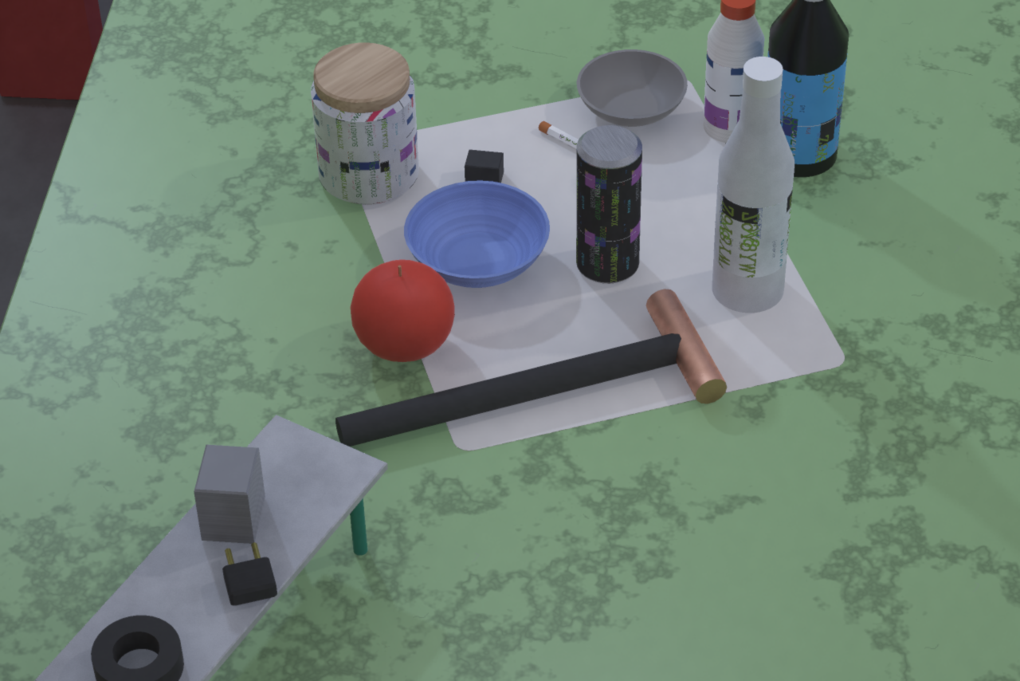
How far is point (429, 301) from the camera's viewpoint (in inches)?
76.71

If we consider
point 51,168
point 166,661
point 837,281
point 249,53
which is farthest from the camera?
point 51,168

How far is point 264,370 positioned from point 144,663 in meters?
0.369

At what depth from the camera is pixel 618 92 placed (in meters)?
2.233

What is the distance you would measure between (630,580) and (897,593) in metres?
0.197

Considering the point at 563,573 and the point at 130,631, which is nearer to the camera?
the point at 130,631

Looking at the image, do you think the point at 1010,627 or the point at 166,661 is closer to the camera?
the point at 166,661

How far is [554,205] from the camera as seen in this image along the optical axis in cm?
212.9

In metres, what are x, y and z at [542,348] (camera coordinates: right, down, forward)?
(0.026, 0.007, 2.003)

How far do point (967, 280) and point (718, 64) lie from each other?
286mm

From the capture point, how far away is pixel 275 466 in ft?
5.950

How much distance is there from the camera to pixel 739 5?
2095 mm

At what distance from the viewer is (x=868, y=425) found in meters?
1.936

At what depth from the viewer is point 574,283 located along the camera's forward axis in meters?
2.058

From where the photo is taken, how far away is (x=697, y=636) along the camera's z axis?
5.867 feet

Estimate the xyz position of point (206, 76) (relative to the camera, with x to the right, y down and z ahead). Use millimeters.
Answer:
(-279, -243, 2266)

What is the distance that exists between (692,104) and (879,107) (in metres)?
0.168

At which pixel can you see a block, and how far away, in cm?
(484,166), 213.1 cm
